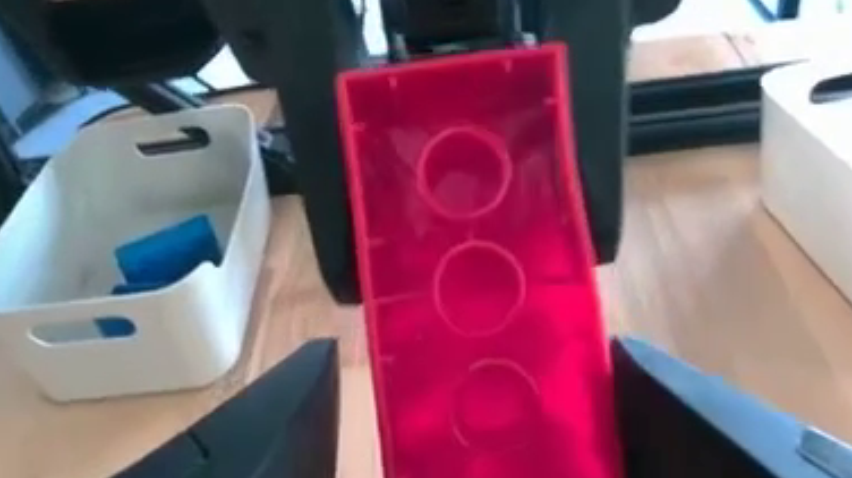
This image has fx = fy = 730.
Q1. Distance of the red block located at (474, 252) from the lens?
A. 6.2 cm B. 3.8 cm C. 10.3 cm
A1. C.

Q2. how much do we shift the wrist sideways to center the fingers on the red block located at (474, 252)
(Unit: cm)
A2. 0.2 cm left

